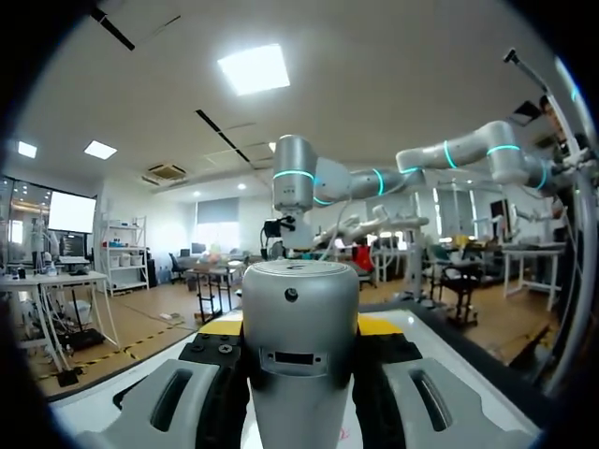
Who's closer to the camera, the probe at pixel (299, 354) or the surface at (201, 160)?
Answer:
The probe at pixel (299, 354) is closer.
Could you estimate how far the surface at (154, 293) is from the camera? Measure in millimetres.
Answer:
It's roughly 3282 millimetres from the lens.
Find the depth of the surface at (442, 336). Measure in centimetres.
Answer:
I'd say 32.7 centimetres.
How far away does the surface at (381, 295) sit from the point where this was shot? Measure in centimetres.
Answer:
About 327.7 centimetres.
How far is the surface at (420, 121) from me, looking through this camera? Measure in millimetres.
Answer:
That's 2155 millimetres.
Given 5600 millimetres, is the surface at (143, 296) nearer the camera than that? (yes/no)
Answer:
Yes
